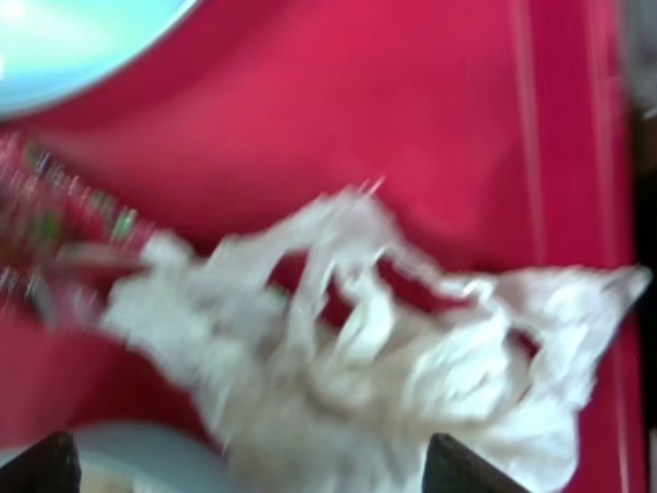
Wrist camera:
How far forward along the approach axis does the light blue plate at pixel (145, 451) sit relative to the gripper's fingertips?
Approximately 4.9 centimetres
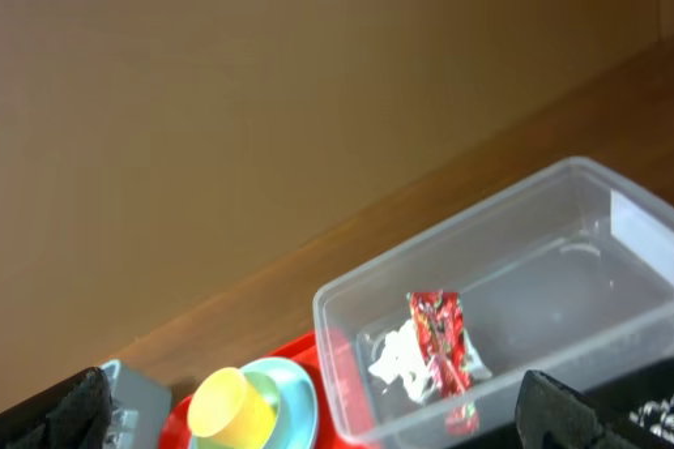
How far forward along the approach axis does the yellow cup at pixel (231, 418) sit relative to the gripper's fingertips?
Approximately 23.8 centimetres
